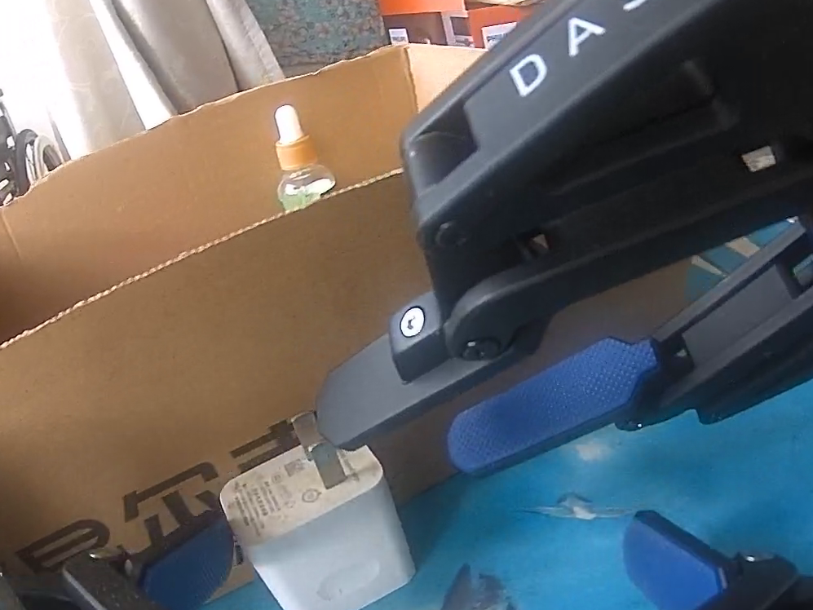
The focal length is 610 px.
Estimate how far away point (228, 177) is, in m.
0.35
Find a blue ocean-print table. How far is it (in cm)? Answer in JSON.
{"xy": [791, 479], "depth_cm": 19.6}
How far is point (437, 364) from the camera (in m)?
0.13
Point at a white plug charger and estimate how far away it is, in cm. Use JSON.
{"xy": [334, 548], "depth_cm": 16.7}
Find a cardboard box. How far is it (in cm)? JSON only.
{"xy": [98, 381], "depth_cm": 15.1}
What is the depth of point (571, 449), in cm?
23.0
